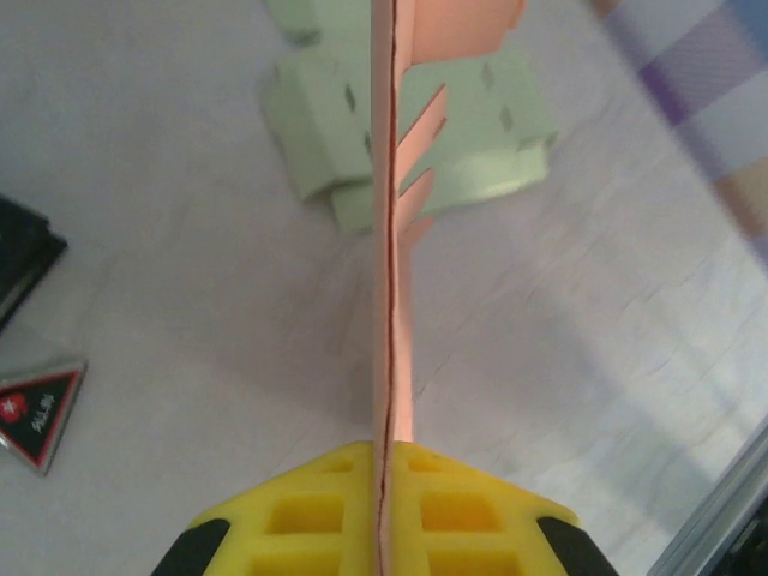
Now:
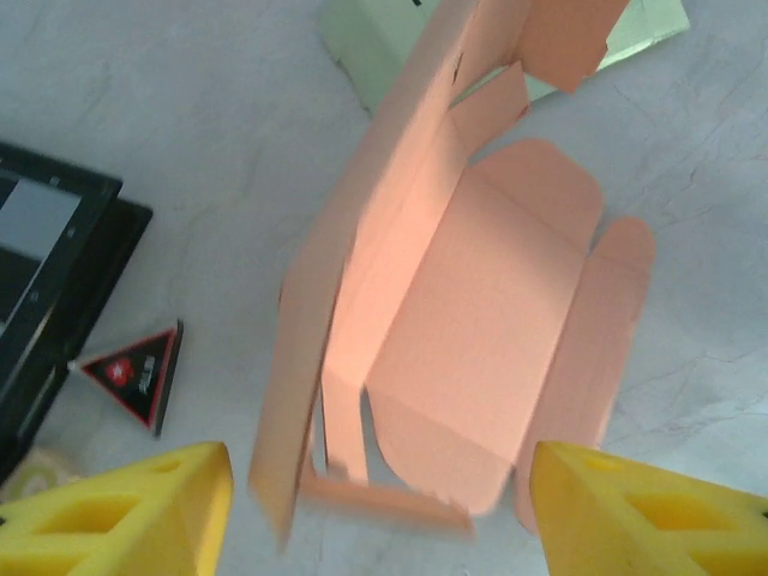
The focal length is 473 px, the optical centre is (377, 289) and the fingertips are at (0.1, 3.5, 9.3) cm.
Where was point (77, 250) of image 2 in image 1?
out of view
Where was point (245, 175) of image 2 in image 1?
[169, 226]
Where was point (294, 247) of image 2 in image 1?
[208, 306]
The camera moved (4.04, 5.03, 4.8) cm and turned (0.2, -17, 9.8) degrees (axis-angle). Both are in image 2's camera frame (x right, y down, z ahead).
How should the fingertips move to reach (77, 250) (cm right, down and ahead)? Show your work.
Same point in image 1: out of view, so can't triangulate
Depth by eye ~ 26.2 cm
Right of the camera ~ -16.8 cm
Down from the camera ~ -2.2 cm
From the fingertips = (right, down, depth) - fingertips = (-16.8, -2.2, 26.2) - (0.1, 3.5, 9.3) = (-16.9, -5.7, 16.9) cm
Between the fingers? no
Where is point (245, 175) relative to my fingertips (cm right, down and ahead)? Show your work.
Same point in image 1: (169, 226)
Lens distortion: small
With the camera's turn undone = (169, 226) rotated by (-0.2, 17, -9.8) degrees = (314, 255)
Shift in y = 255 - 175 = 80 px
Pixels from centre = 255 - 289 = -34 px
Depth = (focal length * move down - pixels from centre * move ahead) / shift = (473 * 5.03 - (-34) * 4.8) / 80 = (2379.19 - (-163.2)) / 80 = 2542.39 / 80 = 31.8 cm
Right of the camera = (x - centre x) * depth / focal length = (245 - 377) * 31.8 / 473 = -8.9 cm
Down from the camera = (y - centre y) * depth / focal length = (175 - 289) * 31.8 / 473 = -7.7 cm
From the fingertips = (right, down, depth) - fingertips = (-8.9, -7.7, 31.8) - (0.1, 3.5, 9.3) = (-9.0, -11.2, 22.5) cm
Between the fingers? no
